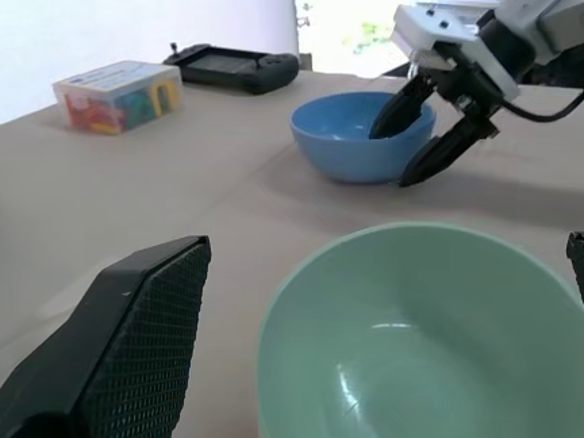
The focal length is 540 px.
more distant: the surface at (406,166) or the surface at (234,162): the surface at (234,162)
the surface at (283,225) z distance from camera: 42.7 cm
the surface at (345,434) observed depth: 23.3 cm
